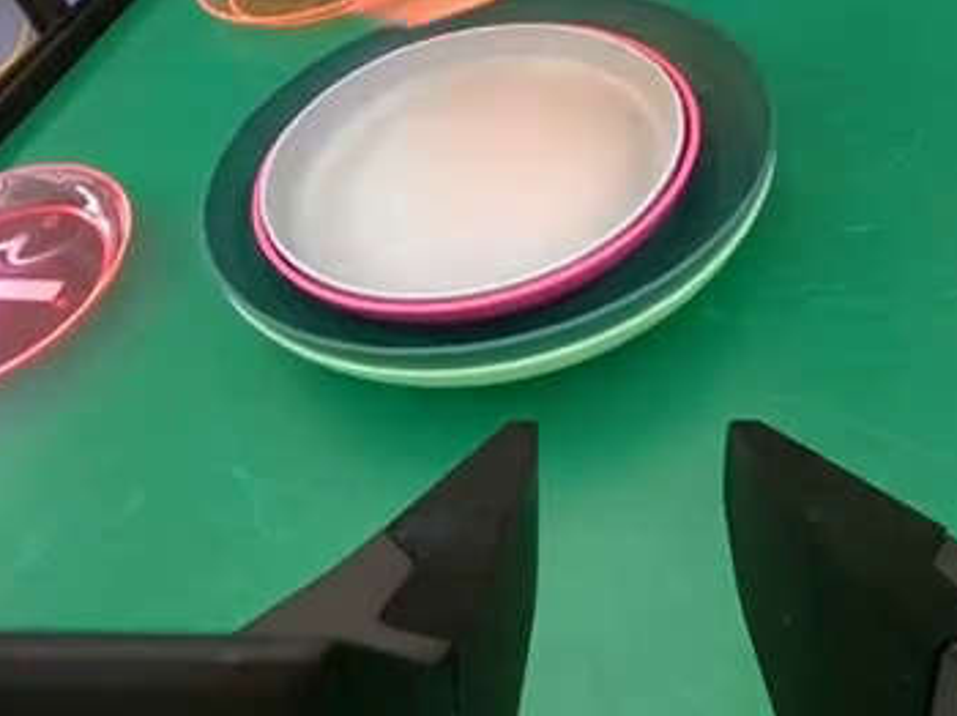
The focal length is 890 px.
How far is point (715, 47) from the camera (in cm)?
40.0
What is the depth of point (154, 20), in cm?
59.5
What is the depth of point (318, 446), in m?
0.34
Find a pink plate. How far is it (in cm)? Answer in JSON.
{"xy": [534, 291], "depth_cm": 31.2}
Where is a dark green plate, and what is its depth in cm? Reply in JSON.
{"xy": [354, 337], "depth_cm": 31.8}
